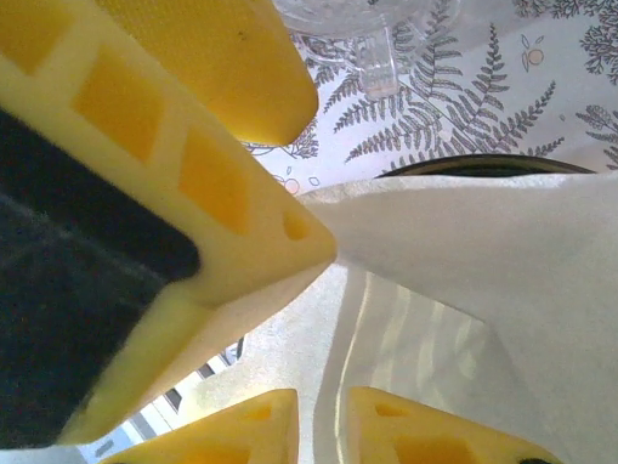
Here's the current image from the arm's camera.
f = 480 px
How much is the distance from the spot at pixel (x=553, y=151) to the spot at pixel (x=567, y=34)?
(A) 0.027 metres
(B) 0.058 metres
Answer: (B)
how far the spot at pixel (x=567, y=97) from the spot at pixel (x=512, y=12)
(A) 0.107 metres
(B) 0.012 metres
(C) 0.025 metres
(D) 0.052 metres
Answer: (D)
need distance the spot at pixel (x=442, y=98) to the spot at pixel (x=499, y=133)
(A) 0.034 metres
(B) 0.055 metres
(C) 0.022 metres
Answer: (A)
